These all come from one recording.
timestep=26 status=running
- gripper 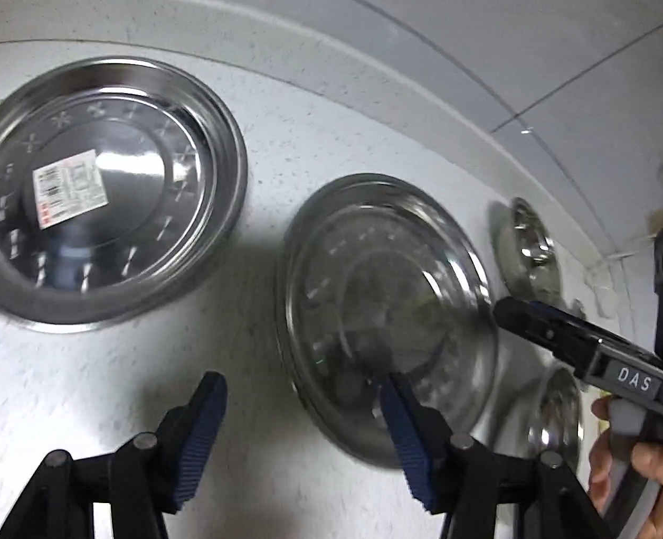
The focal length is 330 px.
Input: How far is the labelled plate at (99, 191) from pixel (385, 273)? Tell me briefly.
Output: About 19.3 centimetres, straight-line.
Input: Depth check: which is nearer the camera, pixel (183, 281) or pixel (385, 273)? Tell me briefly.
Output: pixel (183, 281)
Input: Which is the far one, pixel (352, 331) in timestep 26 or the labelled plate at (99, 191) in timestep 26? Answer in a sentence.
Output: That's pixel (352, 331) in timestep 26.
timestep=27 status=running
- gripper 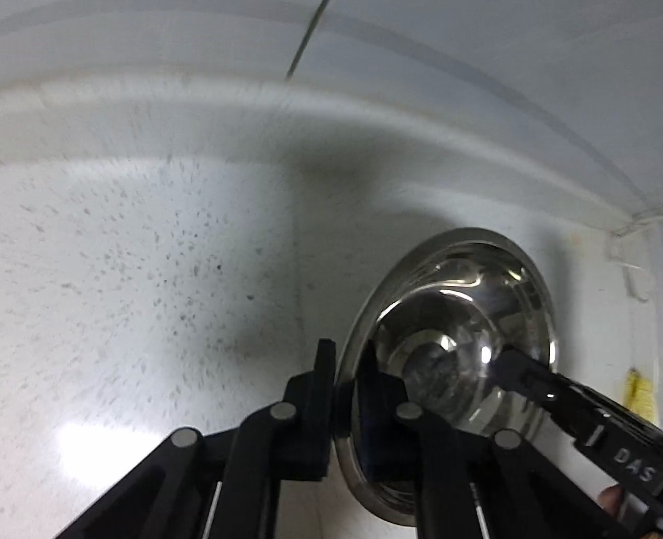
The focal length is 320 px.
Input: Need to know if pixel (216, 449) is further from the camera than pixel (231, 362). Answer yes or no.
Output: no
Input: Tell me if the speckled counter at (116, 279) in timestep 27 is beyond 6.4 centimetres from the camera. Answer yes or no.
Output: yes
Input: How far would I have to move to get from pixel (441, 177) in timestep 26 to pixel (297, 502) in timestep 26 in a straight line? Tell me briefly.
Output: Best guess: 30.8 centimetres.
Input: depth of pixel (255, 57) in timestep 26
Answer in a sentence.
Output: It's 19.9 centimetres away.
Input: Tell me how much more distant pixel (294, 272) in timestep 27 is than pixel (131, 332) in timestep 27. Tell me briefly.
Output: Close to 4.2 centimetres.
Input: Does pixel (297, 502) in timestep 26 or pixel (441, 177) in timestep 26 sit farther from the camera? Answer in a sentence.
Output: I think pixel (441, 177) in timestep 26.
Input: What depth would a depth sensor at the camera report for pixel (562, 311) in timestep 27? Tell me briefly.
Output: Close to 27.8 centimetres.
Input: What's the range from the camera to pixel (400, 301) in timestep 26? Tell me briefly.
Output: Close to 23.0 centimetres.
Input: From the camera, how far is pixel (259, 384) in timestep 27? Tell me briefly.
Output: Roughly 14.3 centimetres from the viewpoint.
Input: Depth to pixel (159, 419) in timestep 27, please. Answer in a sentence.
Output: I'd estimate 12.0 centimetres.
